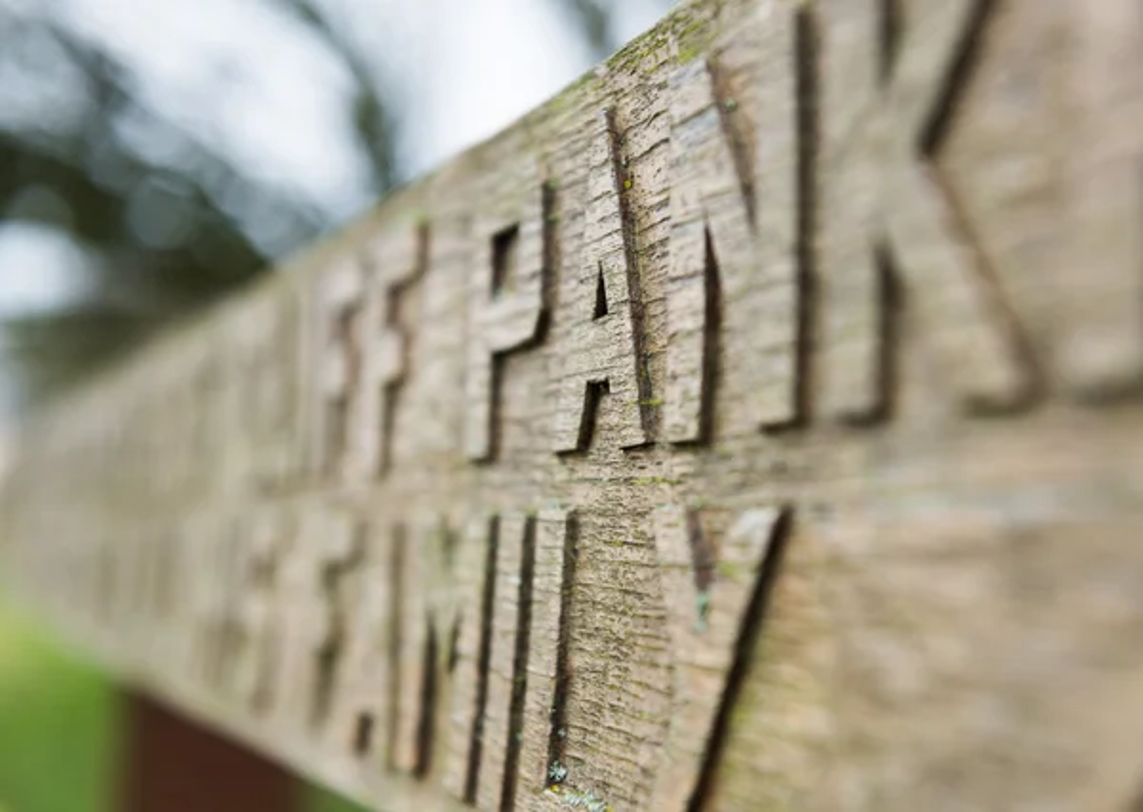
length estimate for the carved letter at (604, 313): 1.6 inches.
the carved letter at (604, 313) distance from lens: 7.9 inches.
